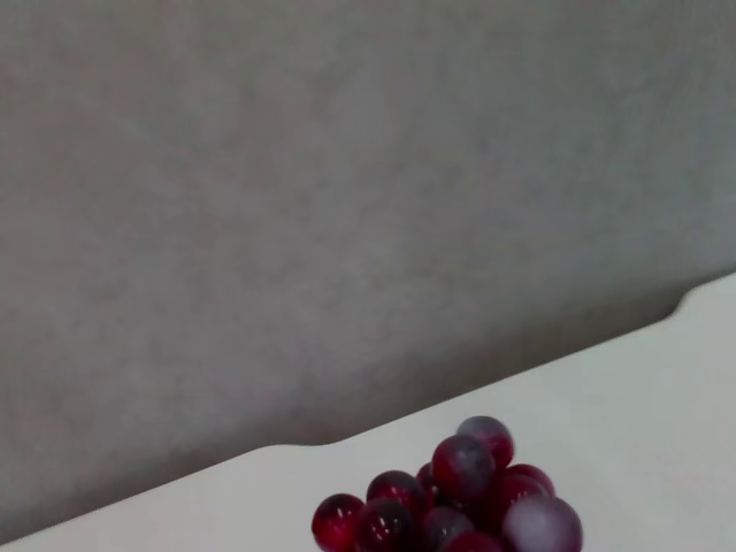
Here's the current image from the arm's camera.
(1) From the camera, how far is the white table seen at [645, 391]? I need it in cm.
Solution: 53.8 centimetres
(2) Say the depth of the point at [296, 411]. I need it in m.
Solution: 0.549 metres
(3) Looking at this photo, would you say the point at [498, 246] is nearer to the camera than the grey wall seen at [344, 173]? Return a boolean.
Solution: false
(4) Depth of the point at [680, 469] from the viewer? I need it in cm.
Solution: 47.3 centimetres
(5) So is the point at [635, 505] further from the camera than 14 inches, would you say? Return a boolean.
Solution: true
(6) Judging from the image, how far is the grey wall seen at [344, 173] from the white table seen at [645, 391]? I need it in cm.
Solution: 28.7 centimetres
